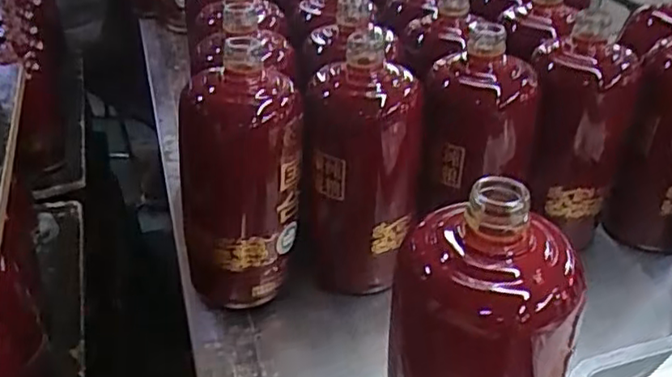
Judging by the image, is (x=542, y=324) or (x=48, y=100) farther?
(x=48, y=100)

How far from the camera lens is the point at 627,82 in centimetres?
48.4

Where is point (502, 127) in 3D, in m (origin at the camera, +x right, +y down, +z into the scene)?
(0.121, -0.044, 0.470)

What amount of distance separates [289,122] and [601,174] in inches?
10.40

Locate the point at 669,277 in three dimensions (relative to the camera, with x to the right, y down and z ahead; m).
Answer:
(0.272, 0.072, 0.529)

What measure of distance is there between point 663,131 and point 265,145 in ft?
1.01

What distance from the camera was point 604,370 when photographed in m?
0.41

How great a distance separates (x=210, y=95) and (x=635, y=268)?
1.243ft

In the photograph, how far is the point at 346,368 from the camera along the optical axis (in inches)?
17.27

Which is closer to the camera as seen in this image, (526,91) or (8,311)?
(526,91)

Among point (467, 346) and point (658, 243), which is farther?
point (658, 243)

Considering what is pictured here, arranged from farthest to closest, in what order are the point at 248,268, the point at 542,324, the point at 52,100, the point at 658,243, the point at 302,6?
1. the point at 52,100
2. the point at 302,6
3. the point at 658,243
4. the point at 248,268
5. the point at 542,324

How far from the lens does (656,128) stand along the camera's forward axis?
1.650 feet

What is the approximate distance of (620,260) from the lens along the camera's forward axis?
21.75 inches

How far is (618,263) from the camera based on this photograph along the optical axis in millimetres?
550

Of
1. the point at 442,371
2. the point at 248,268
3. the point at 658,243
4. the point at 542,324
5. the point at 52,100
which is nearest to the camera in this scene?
the point at 542,324

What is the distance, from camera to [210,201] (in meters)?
0.50

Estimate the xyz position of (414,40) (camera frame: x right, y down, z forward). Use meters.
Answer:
(0.068, -0.127, 0.556)

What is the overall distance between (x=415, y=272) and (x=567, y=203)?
26.4 centimetres

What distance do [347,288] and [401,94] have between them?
0.16 m

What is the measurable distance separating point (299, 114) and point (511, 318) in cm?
21.5

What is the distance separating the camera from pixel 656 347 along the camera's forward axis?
42.8 centimetres

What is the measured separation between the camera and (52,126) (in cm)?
103.5
